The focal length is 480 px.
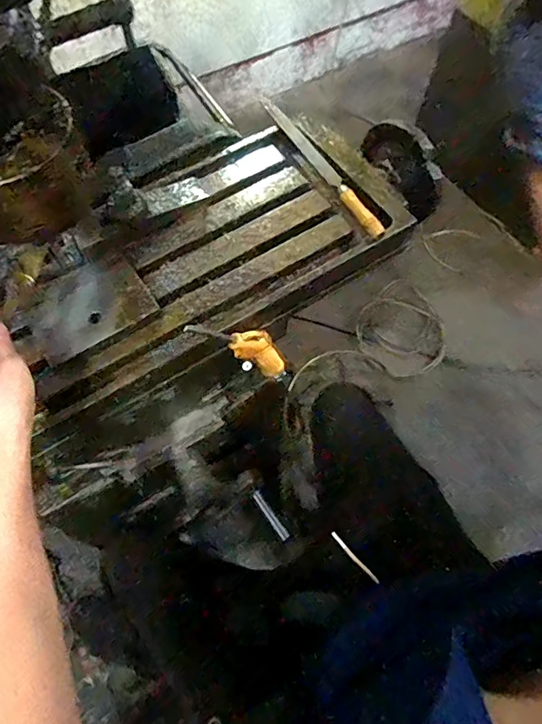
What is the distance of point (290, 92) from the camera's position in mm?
1986

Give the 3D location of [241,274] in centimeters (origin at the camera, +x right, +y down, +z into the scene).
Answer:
(-3.5, -10.2, 56.1)

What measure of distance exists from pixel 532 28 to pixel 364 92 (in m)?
2.163

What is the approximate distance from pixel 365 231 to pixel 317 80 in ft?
5.836

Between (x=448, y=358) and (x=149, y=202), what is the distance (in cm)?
118.5

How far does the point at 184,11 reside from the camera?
5.056ft

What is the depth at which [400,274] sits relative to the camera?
1.557 metres

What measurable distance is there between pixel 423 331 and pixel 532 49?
1347 mm

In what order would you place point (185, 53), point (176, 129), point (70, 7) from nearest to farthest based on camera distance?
point (176, 129) < point (70, 7) < point (185, 53)

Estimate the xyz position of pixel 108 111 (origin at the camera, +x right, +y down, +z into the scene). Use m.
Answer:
(-0.241, -0.371, 0.690)

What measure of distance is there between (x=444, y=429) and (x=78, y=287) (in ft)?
3.963

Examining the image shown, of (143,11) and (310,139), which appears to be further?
(143,11)

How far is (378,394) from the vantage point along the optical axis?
4.634 feet

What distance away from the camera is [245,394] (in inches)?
27.54

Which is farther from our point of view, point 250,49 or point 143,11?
point 250,49

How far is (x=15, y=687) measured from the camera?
290 millimetres

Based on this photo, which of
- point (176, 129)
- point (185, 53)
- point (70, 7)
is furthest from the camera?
point (185, 53)

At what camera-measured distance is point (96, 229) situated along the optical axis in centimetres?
52.4

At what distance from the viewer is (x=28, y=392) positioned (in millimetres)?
371

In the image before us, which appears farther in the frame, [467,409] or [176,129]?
[467,409]

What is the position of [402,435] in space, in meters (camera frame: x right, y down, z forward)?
(0.372, 0.207, 1.404)

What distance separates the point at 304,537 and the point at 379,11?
7.183 ft

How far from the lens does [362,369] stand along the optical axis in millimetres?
1424
